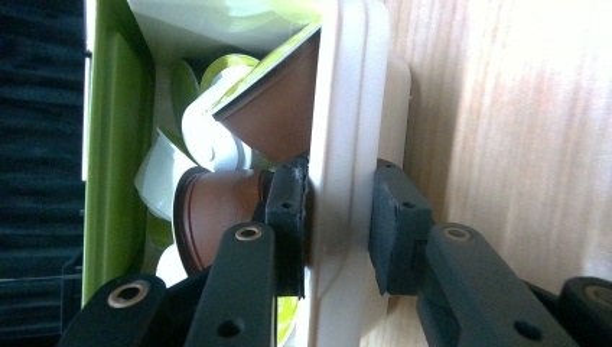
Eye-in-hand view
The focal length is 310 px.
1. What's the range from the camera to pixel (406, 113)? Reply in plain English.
Pixel (406, 113) lies at roughly 141 mm from the camera.
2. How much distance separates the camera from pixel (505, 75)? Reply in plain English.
The range from the camera to pixel (505, 75) is 102 mm.
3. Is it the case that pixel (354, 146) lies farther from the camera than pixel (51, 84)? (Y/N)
N.
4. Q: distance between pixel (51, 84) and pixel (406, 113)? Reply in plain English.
Going straight from pixel (51, 84) to pixel (406, 113) covers 2079 mm.
